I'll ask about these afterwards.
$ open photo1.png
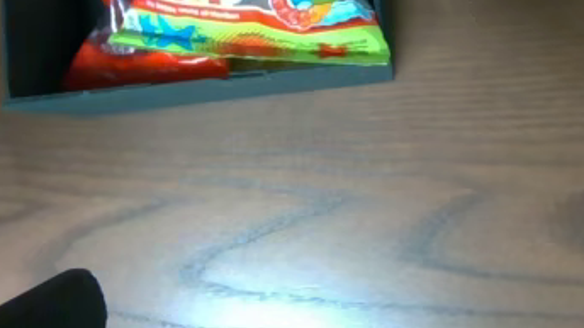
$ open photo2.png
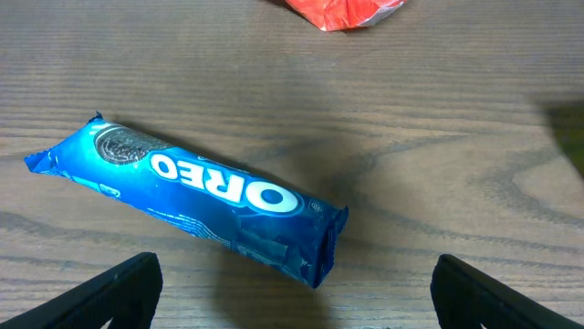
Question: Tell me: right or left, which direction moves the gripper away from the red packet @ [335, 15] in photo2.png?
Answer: Left

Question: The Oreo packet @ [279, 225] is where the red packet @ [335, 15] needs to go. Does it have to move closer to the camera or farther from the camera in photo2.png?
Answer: Closer

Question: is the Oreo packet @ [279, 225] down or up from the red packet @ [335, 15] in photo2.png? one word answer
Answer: Down

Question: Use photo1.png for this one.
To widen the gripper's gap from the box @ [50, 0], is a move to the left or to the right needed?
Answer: Right

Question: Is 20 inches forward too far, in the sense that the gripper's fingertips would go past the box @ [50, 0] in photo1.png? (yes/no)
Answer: Yes

